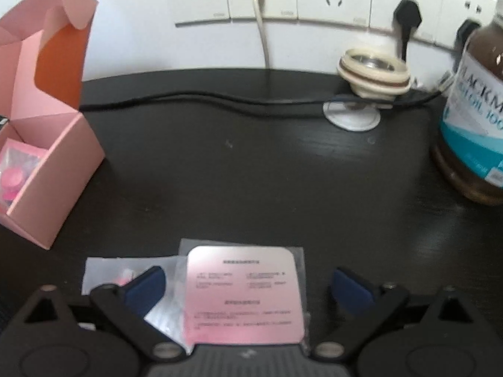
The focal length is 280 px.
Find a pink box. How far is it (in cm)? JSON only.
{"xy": [48, 34], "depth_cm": 14.6}
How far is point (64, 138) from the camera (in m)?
0.19
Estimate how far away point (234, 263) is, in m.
0.16
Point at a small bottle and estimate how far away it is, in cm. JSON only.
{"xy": [474, 156], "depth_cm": 15.1}
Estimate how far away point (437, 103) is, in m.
0.26
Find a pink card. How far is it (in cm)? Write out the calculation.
Position in the image: (243, 292)
Endpoints: (185, 295), (299, 295)
Span in the image = 299 - 185 = 114 px
True span ≈ 6.5 cm
Depth = focal length × true span / span in the image = 280 × 6.5 / 114 = 16.0 cm
